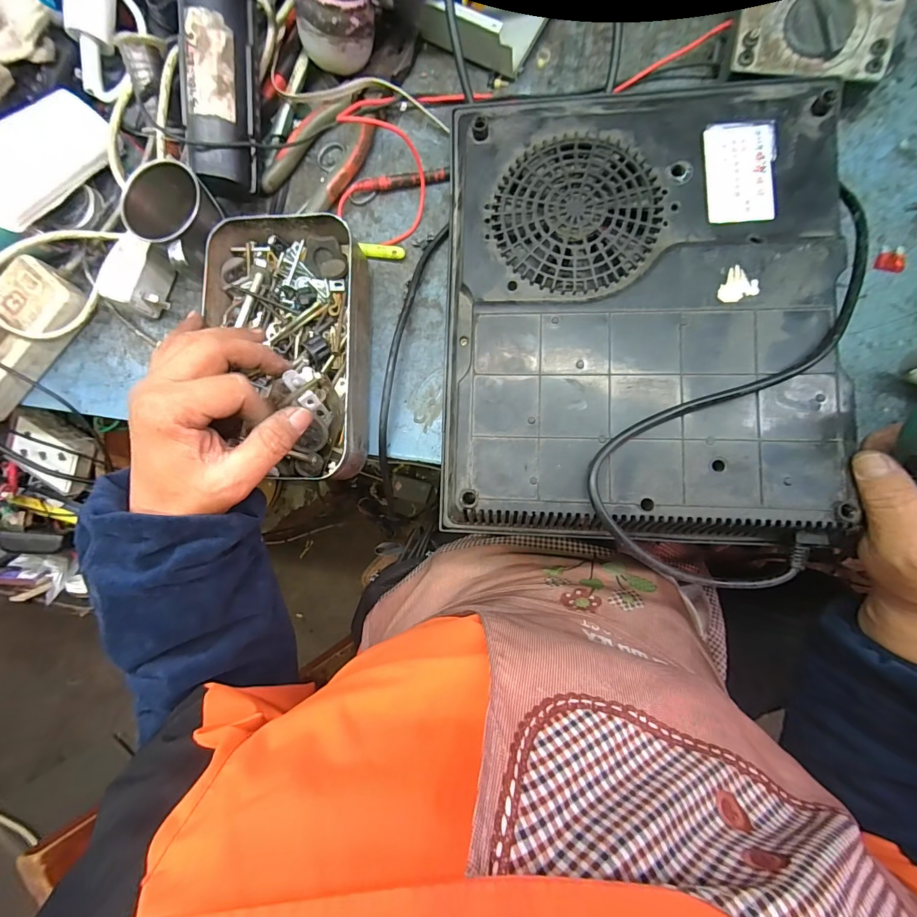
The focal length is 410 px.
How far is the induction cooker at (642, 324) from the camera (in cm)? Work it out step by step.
Endpoints: (658, 90), (655, 540)
True size ≈ 33.2 cm
Size in pixels = √((658 − 655)² + (540 − 90)²) = 450 px
Depth = focal length × true size ÷ size in pixels = 410 × 33.2 ÷ 450 = 30.2 cm
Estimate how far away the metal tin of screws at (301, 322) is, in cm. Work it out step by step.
Endpoints: (289, 214), (289, 480)
True size ≈ 21.4 cm
Size in pixels = 480 − 214 = 266 px
Depth = focal length × true size ÷ size in pixels = 410 × 21.4 ÷ 266 = 33.0 cm
